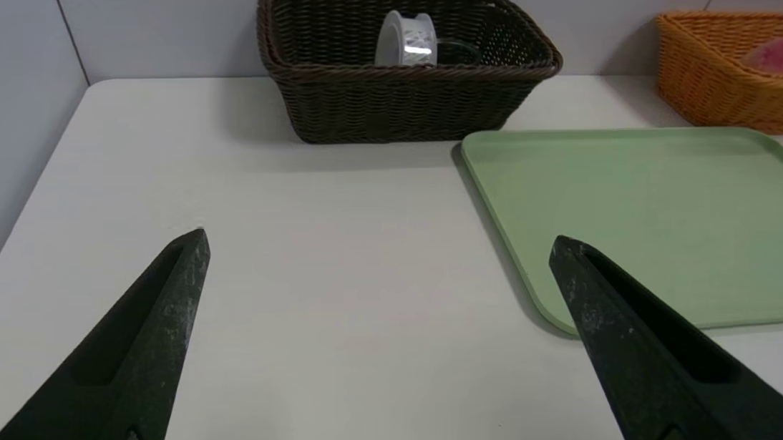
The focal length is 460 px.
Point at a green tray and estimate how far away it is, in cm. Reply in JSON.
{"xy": [678, 197], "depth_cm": 46.1}
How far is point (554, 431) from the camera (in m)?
0.294
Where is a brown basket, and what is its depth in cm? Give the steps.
Location: (358, 101)
Endpoints: (268, 71), (557, 71)
Apparent span = 557 - 268 = 289 px
True span ≈ 27.1 cm
Depth = focal length · true span / apparent span = 460 · 27.1 / 289 = 43.1 cm
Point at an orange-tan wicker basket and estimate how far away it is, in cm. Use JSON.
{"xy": [720, 94], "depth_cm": 52.1}
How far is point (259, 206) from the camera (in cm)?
43.0
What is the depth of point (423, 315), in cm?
35.2
